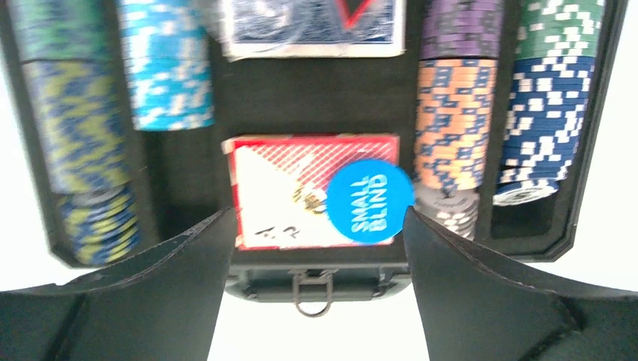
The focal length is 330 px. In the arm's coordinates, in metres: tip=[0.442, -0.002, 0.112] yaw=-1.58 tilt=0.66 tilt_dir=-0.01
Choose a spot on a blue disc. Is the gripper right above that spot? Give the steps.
Blue disc: at (371, 193)
Where the gripper would land: (318, 195)
Gap right in the image ≈ 0.029 m
Gap up in the image ≈ 0.002 m
Image right, in the arm's axes = (cos(yaw), sin(yaw)) = (cos(-1.58), sin(-1.58)) = (-0.009, -1.000)
Image up, in the arm's axes = (-sin(yaw), cos(yaw)) = (1.000, -0.009)
Move = gap right * image right + gap up * image up = 0.029 * (-0.009, -1.000) + 0.002 * (1.000, -0.009) = (0.002, -0.029) m
New position = tip + move = (0.442, -0.002) + (0.002, -0.029) = (0.444, -0.031) m
Length of the move = sqrt(0.002^2 + (-0.029)^2) = 0.029 m
Lined up (within 0.02 m)? 0.029 >= 0.02, so no
